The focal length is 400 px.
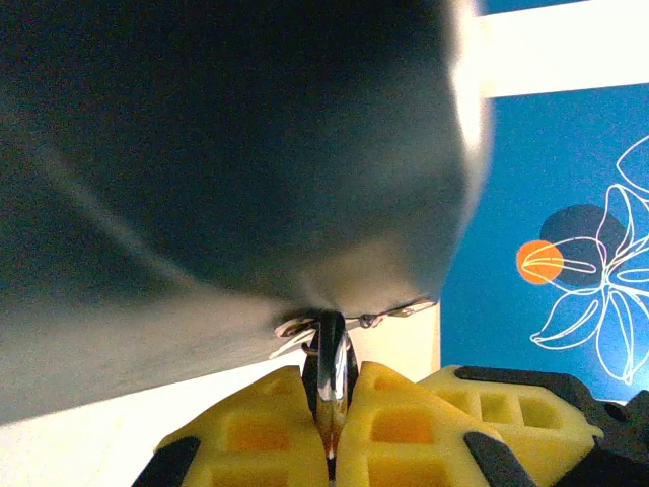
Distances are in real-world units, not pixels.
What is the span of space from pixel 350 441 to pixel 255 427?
18mm

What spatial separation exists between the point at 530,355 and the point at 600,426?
0.504 m

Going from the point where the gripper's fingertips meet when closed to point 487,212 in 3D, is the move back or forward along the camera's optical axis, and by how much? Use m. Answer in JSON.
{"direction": "forward", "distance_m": 0.469}

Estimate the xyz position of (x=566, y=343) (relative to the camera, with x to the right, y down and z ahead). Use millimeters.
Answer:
(332, 138, 543)

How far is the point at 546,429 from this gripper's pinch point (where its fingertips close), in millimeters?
63

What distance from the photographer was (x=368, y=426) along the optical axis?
0.068 meters

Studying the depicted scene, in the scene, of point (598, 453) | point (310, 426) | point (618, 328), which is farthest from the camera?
point (618, 328)

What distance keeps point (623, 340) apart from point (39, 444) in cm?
63.4

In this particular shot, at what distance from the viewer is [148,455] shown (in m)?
0.163

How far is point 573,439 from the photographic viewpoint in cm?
10.5

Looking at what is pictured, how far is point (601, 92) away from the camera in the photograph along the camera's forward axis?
52.0cm

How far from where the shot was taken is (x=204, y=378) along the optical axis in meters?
0.204

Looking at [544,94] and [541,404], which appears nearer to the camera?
[541,404]

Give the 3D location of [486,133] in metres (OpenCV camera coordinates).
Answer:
(0.226, -0.154, 0.557)

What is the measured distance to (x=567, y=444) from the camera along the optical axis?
0.340 ft

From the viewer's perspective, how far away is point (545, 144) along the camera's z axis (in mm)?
540

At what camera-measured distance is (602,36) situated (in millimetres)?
515

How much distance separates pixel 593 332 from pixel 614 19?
1.345 ft

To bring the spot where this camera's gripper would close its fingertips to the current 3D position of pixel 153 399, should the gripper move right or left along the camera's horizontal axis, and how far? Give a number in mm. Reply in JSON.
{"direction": "left", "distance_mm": 74}

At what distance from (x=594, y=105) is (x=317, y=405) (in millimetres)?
613

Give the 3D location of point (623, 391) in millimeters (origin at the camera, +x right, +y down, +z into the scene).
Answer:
(397, 198, 526)

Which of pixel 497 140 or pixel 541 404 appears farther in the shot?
pixel 497 140

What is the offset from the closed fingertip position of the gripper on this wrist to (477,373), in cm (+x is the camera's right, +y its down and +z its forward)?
(4.7, 0.7, 3.3)

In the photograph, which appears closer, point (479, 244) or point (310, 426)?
point (310, 426)

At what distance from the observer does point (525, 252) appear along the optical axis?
0.552 meters

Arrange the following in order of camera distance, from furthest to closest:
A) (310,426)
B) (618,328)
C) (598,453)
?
(618,328) > (598,453) > (310,426)

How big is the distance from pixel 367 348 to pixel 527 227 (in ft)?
0.953
